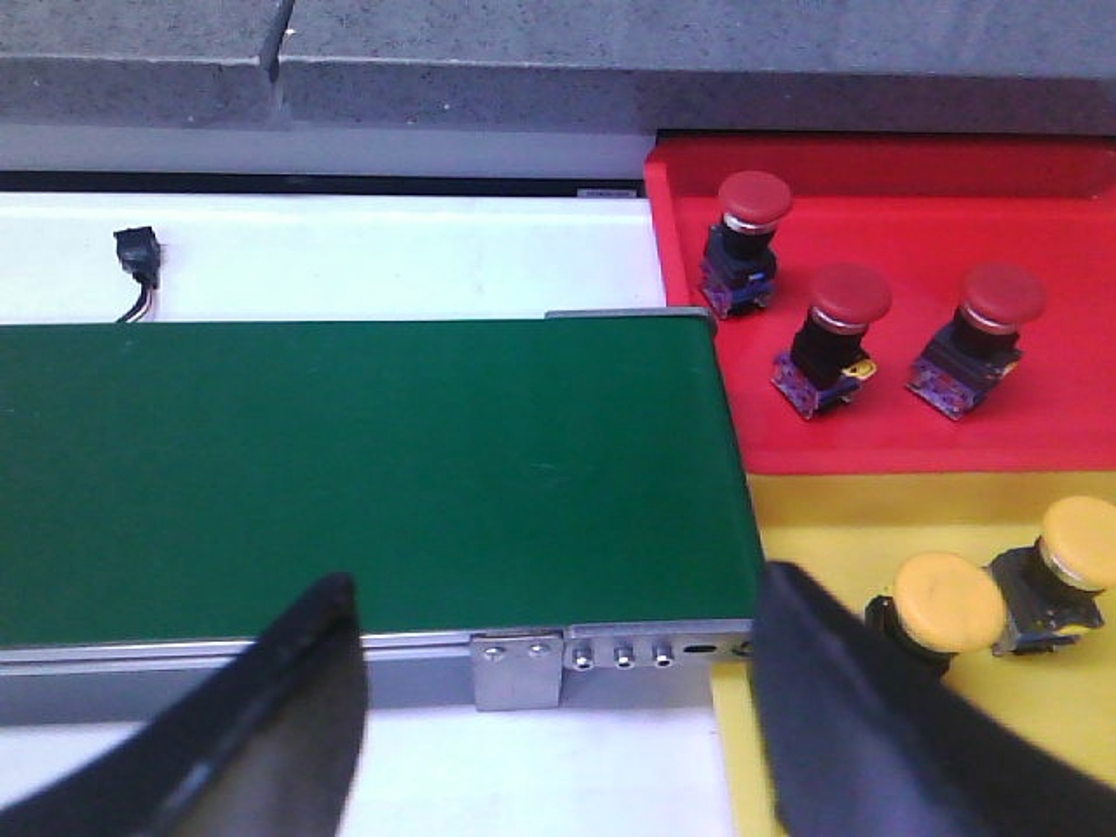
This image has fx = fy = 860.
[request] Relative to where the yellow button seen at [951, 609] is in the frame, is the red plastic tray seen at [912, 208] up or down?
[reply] up
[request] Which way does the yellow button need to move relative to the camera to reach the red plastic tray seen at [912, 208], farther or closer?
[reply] farther
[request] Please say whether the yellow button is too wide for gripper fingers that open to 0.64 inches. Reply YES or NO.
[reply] YES
